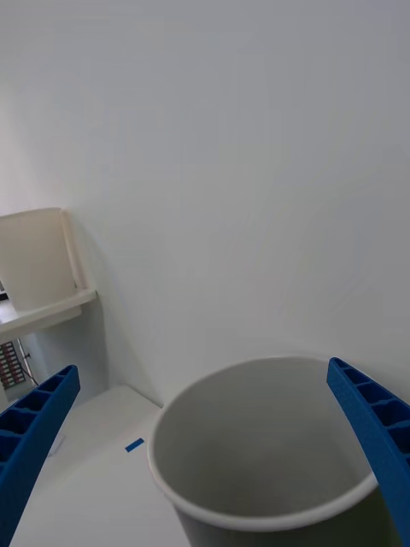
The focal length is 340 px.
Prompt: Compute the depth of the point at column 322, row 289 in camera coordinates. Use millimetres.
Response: 339 mm

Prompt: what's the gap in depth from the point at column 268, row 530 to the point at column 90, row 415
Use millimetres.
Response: 605 mm

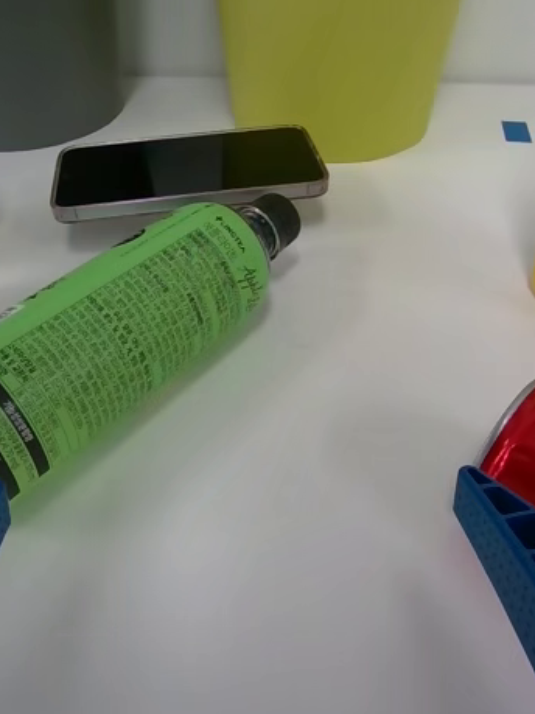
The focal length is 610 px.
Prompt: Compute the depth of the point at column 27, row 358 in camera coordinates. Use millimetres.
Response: 213 mm

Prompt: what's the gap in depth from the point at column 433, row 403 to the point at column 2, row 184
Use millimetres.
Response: 151 mm

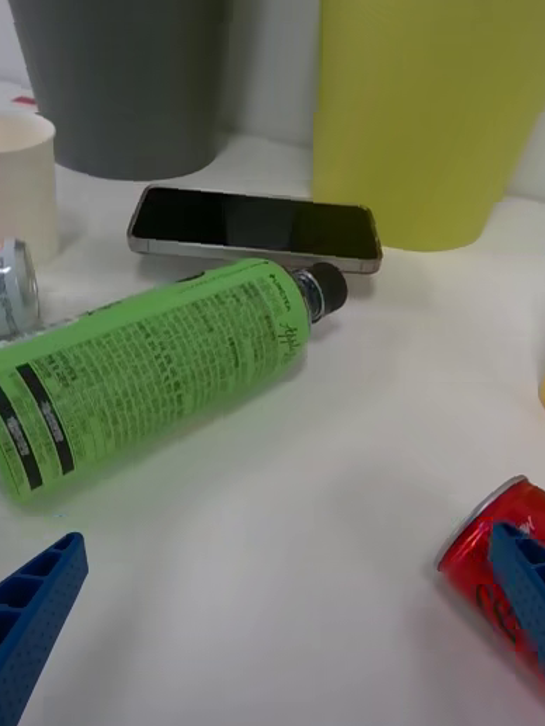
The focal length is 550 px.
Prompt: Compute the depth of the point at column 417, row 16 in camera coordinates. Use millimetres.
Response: 335 mm

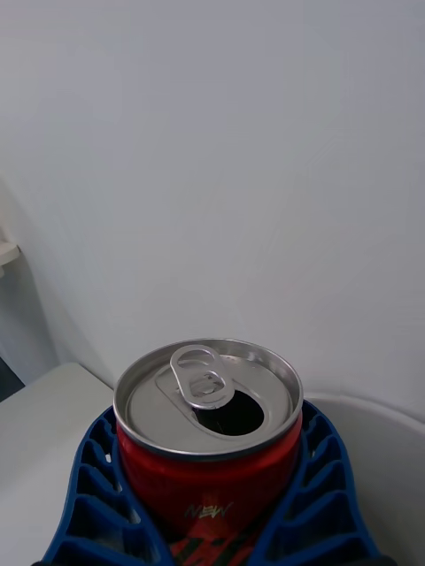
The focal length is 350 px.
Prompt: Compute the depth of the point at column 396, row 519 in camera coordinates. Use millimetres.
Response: 228 mm

